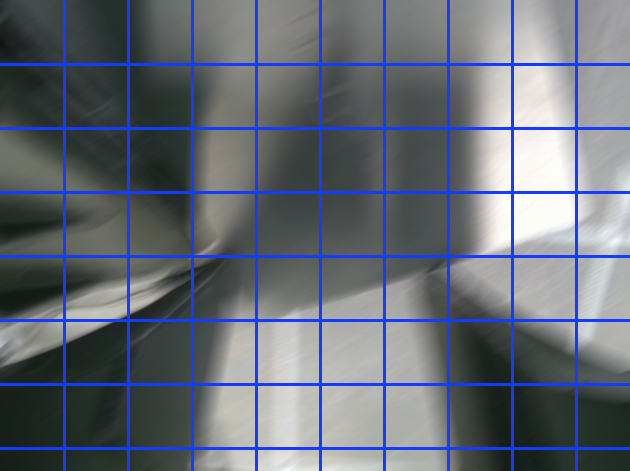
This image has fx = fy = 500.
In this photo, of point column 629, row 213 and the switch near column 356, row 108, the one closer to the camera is the switch near column 356, row 108.
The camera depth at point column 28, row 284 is 12 centimeters.
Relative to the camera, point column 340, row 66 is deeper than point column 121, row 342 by 3 centimeters.
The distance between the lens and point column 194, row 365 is 11 centimeters.
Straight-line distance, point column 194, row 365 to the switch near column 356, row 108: 7 centimeters.
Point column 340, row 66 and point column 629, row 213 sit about 10 centimeters from each other.
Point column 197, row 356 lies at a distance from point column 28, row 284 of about 4 centimeters.
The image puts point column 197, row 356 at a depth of 12 centimeters.
